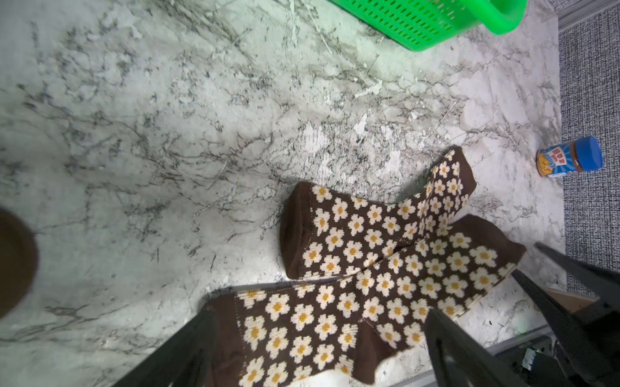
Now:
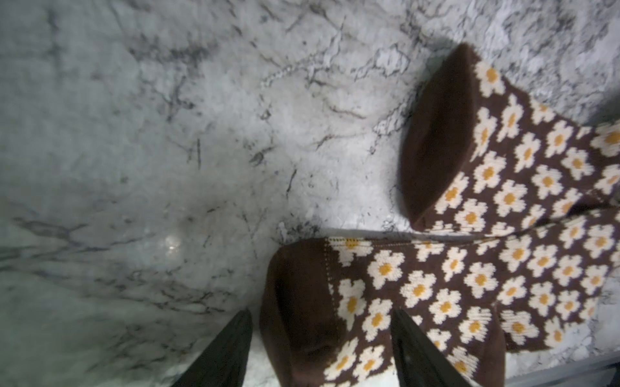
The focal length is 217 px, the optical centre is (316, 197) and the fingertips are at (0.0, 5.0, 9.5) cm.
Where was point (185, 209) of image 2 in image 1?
[148, 287]
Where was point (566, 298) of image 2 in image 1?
[416, 306]
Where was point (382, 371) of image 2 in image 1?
[289, 383]
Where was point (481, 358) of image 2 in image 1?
[355, 359]
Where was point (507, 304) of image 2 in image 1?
[375, 320]
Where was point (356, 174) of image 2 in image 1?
[253, 252]
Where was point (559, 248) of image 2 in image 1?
[391, 274]
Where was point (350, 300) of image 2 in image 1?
[253, 330]
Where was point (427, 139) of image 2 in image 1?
[289, 228]
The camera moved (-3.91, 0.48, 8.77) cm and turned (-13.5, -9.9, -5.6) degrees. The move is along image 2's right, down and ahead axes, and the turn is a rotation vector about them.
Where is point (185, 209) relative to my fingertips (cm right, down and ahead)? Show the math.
In image 1: (148, 287)
Lens distortion: small
Corrected for the turn = (148, 287) rotated by (13.5, 9.9, 5.6) degrees = (204, 213)
Shift in x = 204 - 185 = 19 px
Pixels from centre = 204 - 316 = -112 px
Depth = (focal length * move right - pixels from centre * move ahead) / shift = (217 * (-3.91) - (-112) * 8.77) / 19 = (-848.47 - (-982.24)) / 19 = 133.77 / 19 = 7.0 cm
Right of the camera = (x - centre x) * depth / focal length = (185 - 316) * 7.0 / 217 = -4.2 cm
Down from the camera = (y - centre y) * depth / focal length = (209 - 197) * 7.0 / 217 = 0.4 cm
Offset = (right, down, depth) - fingertips = (-4.2, 0.4, 7.0) - (0.0, 5.0, 9.5) = (-4.2, -4.6, -2.5) cm
Between the fingers? no
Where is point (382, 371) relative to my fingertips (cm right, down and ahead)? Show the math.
In image 1: (289, 383)
Lens distortion: small
Corrected for the turn = (289, 383) rotated by (13.5, 9.9, 5.6) degrees = (315, 305)
Shift in x = 315 - 382 = -67 px
Pixels from centre = 315 - 316 = -1 px
Depth = (focal length * move right - pixels from centre * move ahead) / shift = (217 * (-3.91) - (-1) * 8.77) / (-67) = (-848.47 - (-8.77)) / (-67) = -839.7 / (-67) = 12.5 cm
Right of the camera ~ 3.8 cm
Down from the camera ~ 9.4 cm
Offset = (right, down, depth) - fingertips = (3.8, 9.4, 12.5) - (0.0, 5.0, 9.5) = (3.8, 4.4, 3.0) cm
Between the fingers? no
